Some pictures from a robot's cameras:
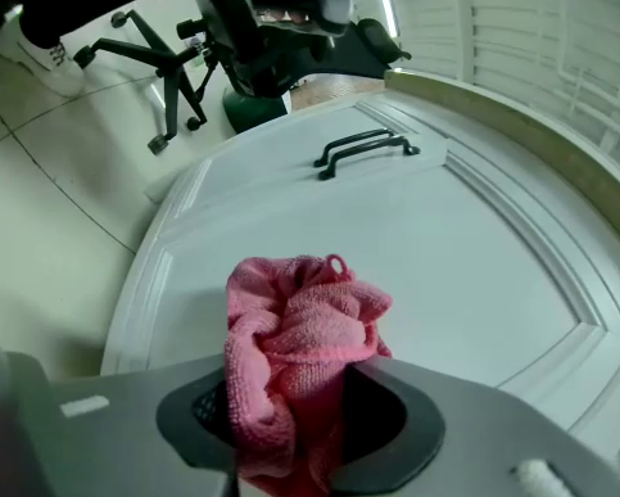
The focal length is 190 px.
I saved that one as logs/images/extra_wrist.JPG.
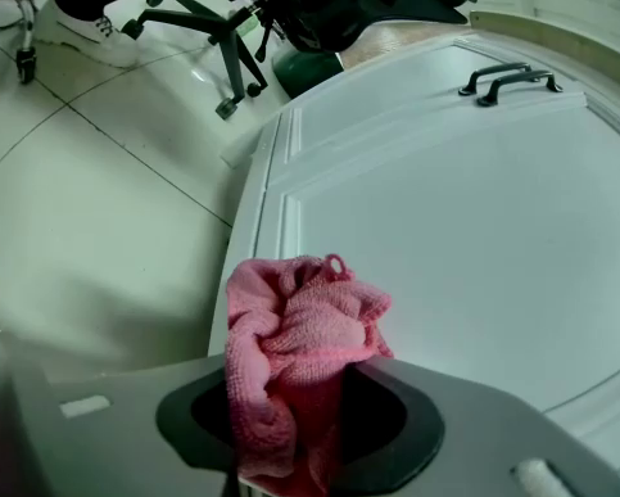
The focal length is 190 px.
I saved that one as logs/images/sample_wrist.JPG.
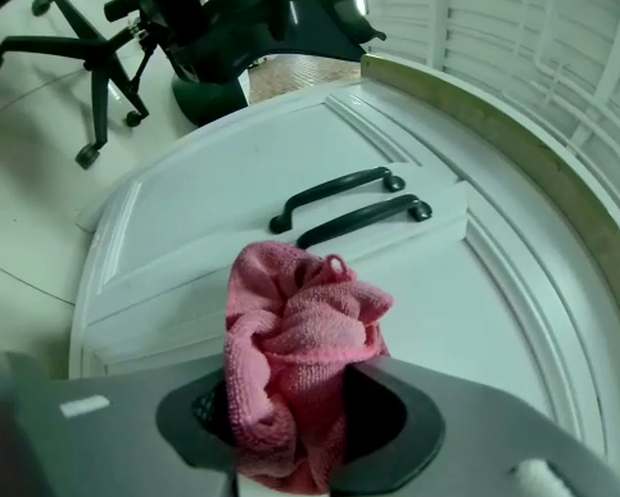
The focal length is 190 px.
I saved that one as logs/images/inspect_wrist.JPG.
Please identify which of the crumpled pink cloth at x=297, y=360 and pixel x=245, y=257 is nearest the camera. The crumpled pink cloth at x=297, y=360.
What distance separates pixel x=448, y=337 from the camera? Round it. 10 centimetres.
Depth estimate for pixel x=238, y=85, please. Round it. 116 centimetres.
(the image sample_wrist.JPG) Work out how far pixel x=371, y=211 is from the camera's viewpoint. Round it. 14 centimetres.
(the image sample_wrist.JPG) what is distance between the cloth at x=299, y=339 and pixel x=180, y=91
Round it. 69 centimetres.
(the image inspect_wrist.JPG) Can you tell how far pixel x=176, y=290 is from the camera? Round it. 14 centimetres.
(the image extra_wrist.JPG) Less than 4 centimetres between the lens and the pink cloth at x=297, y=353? No.
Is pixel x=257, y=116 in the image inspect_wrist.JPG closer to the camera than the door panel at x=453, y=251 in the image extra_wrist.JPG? No.
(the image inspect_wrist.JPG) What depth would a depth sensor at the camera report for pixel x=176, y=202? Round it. 21 centimetres.
